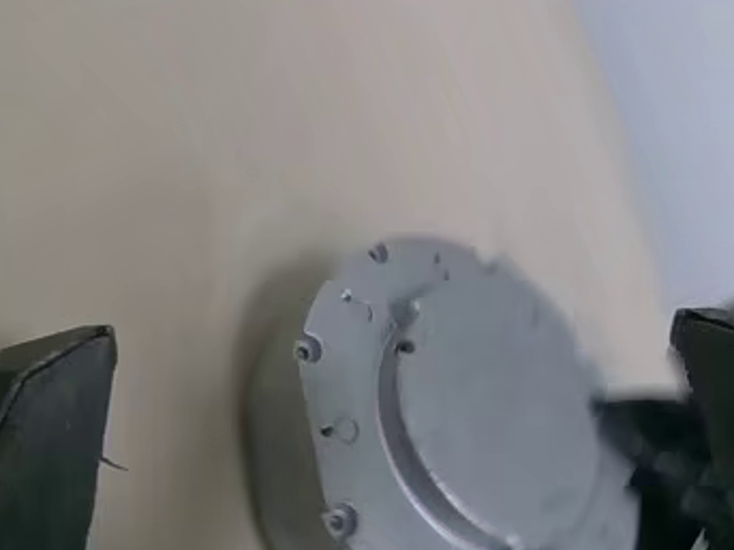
**Question:** does point (18,441) sit closer to the lens than point (358,287) does
**Answer:** yes

**Question:** Measure point (358,287) to point (18,441), straight line. Use m. No need to be exact. Digits only.
**Answer:** 0.10

**Question:** Now find how far point (221,212) is from point (392,478). Use m. No need to be exact. Digits only.
**Answer:** 0.07

**Question:** How far is point (349,304) located from point (219,191), in m? No need to be exact. Digits only.
**Answer:** 0.04

**Question:** depth from camera for point (206,416)
Use m. No need to be exact. Digits only.
**Answer:** 0.16

**Question:** Which lies at a shorter distance from the camera: point (219,191) or point (392,478)?
**Answer:** point (392,478)

**Question:** Is point (221,212) less than 0.094 m away from where the picture was taken?
**Answer:** no

**Question:** How far does the camera sit from point (349,304), in m? No need to be exact. Digits only.
**Answer:** 0.17

